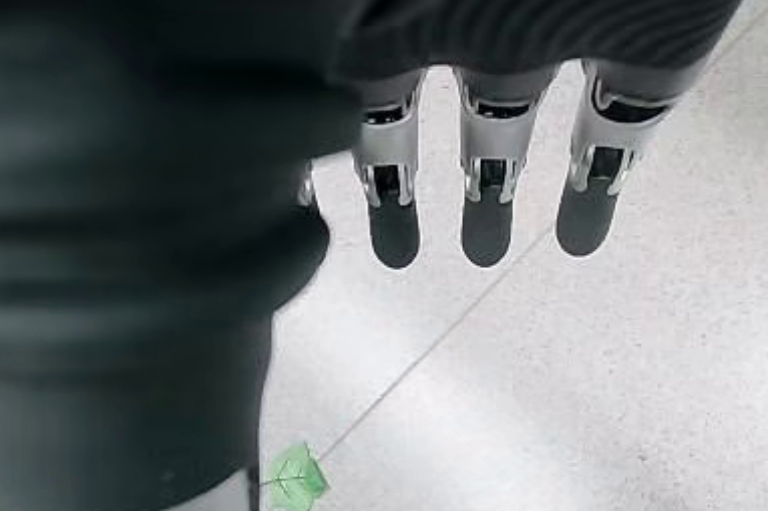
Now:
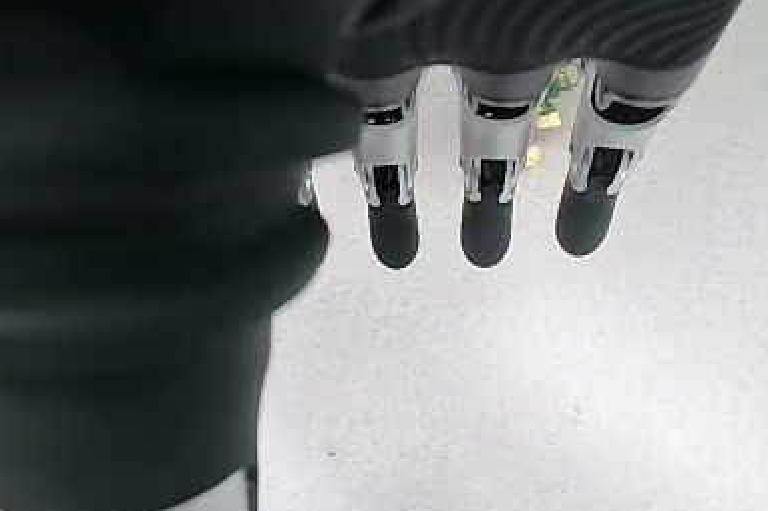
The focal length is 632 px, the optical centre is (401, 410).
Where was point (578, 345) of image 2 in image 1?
out of view
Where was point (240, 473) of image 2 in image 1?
on the gripper
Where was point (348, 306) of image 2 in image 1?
[689, 308]
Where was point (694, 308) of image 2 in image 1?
out of view
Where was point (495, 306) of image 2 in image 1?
out of view
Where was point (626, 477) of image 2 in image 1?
out of view
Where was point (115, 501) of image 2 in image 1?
on the gripper
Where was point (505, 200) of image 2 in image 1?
on the gripper
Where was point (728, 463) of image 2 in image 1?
out of view
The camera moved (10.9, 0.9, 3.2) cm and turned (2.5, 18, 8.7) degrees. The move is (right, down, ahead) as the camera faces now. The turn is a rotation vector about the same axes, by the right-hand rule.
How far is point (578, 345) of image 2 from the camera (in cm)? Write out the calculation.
Match in image 1: out of view, so can't triangulate
Depth ~ 60.5 cm
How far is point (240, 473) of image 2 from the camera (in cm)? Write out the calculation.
Match in image 1: it moves with the camera, so can't triangulate
Depth ~ 6.8 cm
